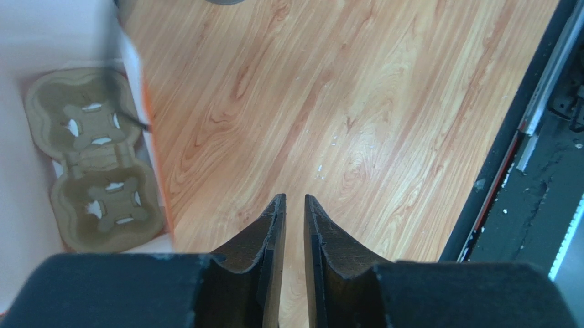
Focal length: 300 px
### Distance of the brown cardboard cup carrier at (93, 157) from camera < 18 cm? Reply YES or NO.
NO

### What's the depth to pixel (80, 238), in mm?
That's 356 mm.

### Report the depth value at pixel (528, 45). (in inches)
It's 17.5 in away.

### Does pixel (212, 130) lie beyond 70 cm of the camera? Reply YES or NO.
NO

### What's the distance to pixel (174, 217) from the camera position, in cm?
Depth: 39.2 cm.

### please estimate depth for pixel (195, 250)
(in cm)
The camera is 39.3 cm from pixel (195, 250).

